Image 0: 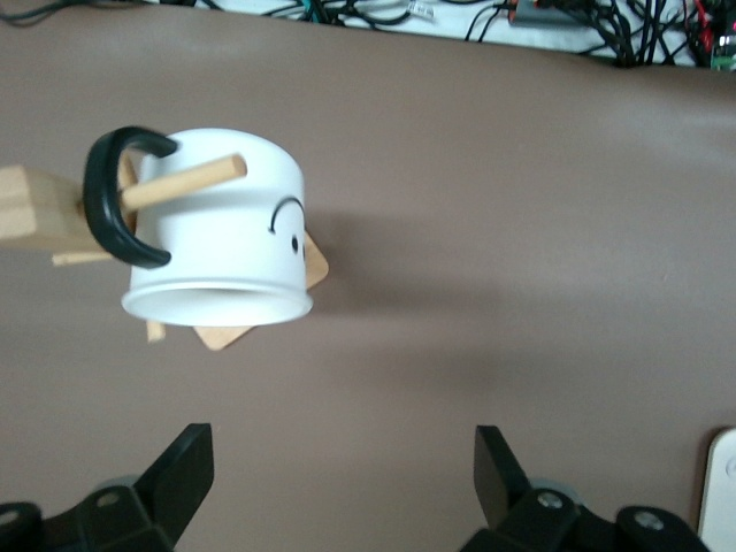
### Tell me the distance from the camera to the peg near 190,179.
6.8 inches

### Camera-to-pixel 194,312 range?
10.0 inches

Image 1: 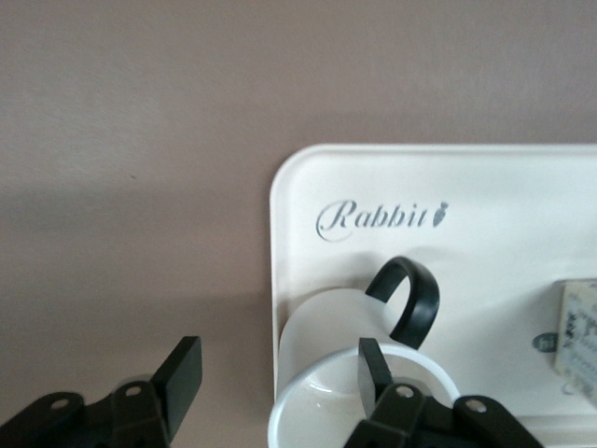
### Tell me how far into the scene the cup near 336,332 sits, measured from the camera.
7.1 inches

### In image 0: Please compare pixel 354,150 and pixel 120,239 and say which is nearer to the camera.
Pixel 120,239

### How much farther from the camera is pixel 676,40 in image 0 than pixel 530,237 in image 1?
10.9 inches

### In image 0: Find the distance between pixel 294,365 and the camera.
19.8 inches

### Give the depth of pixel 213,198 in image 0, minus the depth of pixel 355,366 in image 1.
-2.0 inches

